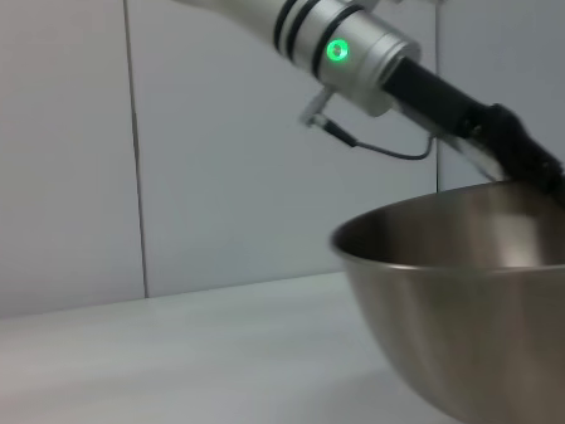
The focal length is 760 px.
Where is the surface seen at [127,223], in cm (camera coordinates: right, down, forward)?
(-16.4, 1.2, 82.5)

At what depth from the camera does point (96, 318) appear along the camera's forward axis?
77.6 cm

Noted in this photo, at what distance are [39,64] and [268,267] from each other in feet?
1.072

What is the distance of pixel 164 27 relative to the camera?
0.815m

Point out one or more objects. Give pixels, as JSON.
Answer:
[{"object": "bowl", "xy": [551, 326]}]

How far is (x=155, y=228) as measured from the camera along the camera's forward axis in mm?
835

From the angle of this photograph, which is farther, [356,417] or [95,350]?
[95,350]

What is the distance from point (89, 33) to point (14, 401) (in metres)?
0.391

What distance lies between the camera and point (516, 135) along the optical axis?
48.3 centimetres

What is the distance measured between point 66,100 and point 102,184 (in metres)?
0.092

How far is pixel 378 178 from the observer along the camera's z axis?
3.069 feet

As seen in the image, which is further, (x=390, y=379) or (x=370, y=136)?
(x=370, y=136)

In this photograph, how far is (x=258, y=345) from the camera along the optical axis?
0.657 m

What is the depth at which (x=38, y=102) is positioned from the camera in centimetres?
77.8

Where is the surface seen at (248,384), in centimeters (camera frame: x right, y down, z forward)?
(-2.5, 12.7, 56.4)

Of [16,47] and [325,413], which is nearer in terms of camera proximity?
[325,413]

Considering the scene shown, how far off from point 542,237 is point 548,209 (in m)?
0.019

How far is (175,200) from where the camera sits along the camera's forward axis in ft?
2.755
